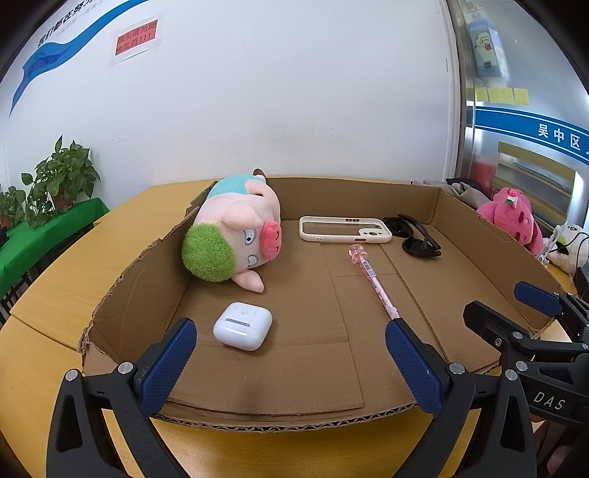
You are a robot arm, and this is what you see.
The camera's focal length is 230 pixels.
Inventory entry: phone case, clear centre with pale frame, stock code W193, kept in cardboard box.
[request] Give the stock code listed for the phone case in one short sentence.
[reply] The stock code for the phone case is W193.
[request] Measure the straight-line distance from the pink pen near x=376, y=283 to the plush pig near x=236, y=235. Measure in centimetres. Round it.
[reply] 16 cm
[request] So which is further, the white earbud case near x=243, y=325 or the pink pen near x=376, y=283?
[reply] the pink pen
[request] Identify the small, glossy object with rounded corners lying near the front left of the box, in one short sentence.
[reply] It is a white earbud case.
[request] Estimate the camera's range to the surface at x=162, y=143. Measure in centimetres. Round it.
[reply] 73 cm
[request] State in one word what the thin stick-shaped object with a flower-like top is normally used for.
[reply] Writing
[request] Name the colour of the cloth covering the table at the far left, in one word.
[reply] Green
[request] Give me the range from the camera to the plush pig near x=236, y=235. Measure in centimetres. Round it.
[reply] 21 cm
